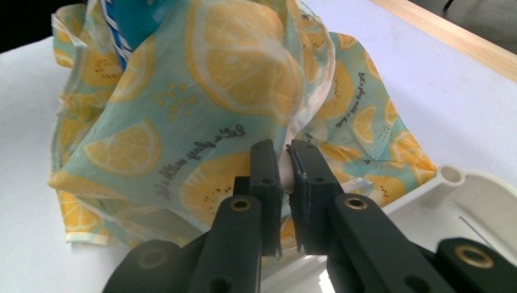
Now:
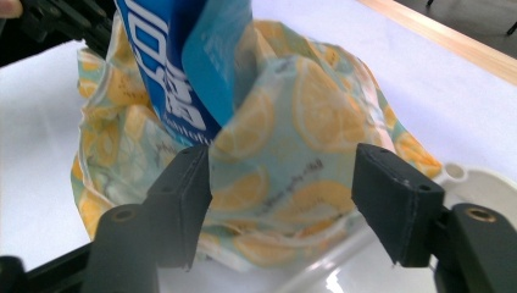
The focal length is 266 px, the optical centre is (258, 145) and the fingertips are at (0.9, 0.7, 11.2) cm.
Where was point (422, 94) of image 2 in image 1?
[425, 94]
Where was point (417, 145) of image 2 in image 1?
[416, 147]
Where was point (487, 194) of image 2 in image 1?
[486, 201]
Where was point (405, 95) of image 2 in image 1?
[407, 94]
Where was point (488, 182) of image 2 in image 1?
[487, 188]
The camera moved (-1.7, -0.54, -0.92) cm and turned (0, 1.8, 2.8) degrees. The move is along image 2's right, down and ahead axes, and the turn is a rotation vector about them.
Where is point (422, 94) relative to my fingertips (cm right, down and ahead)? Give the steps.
In image 1: (425, 94)
Lens distortion: small
Without the rotation = (425, 94) rotated by (0, -1.8, -2.8) degrees = (411, 87)
Parallax in x = 411 − 422 = -11 px
Pixels from centre = 411 − 258 = 153 px
Depth = (focal length × move right − pixels from centre × move ahead) ÷ parallax = (266 × (-1.7) − 153 × (-0.92)) ÷ (-11) = (-452.2 − (-140.76)) ÷ (-11) = -311.44 ÷ (-11) = 28.3 cm
Right of the camera ≈ 17.7 cm
Down from the camera ≈ -5.5 cm
From the fingertips = (right, down, depth) − fingertips = (17.7, -5.5, 28.3) − (0.9, 0.7, 11.2) = (16.8, -6.2, 17.1) cm
Is that point where the fingertips would close? no
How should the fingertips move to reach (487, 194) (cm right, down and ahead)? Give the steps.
In image 1: (486, 201)
Lens distortion: small
Without the rotation = (486, 201) rotated by (0, -1.8, -2.8) degrees = (474, 189)
Parallax in x = 474 − 487 = -13 px
Pixels from centre = 474 − 258 = 216 px
Depth = (focal length × move right − pixels from centre × move ahead) ÷ parallax = (266 × (-1.7) − 216 × (-0.92)) ÷ (-13) = (-452.2 − (-198.72)) ÷ (-13) = -253.48 ÷ (-13) = 19.5 cm
Right of the camera ≈ 17.0 cm
Down from the camera ≈ 3.6 cm
From the fingertips = (right, down, depth) − fingertips = (17.0, 3.6, 19.5) − (0.9, 0.7, 11.2) = (16.1, 2.9, 8.3) cm
Is that point where the fingertips would close? no
